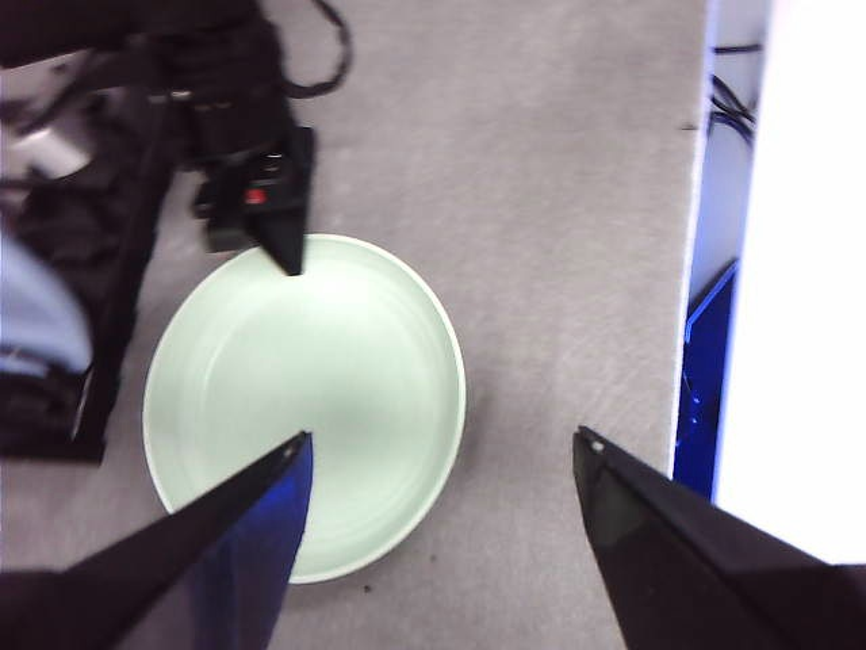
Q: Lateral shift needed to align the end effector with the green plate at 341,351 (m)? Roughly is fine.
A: About 0.06 metres left, I think.
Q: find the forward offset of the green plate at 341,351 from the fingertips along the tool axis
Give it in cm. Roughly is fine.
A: 24 centimetres forward.
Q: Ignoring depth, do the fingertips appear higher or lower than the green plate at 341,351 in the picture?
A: The fingertips are lower in the picture.
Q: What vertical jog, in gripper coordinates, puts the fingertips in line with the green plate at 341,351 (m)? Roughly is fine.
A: The gripper should go 0.08 metres down.
